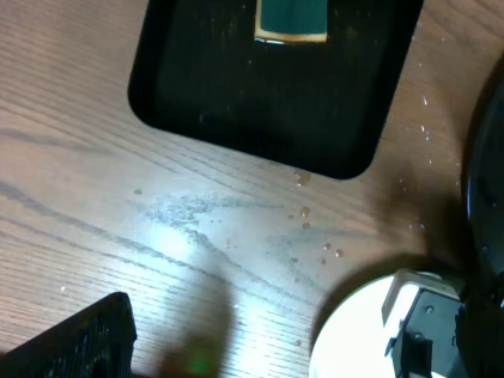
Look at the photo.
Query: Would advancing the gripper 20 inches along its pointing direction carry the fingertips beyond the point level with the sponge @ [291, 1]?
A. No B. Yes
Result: B
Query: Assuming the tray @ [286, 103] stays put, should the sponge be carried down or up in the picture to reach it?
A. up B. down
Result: B
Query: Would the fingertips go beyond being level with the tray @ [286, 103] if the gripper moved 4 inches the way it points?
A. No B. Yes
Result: A
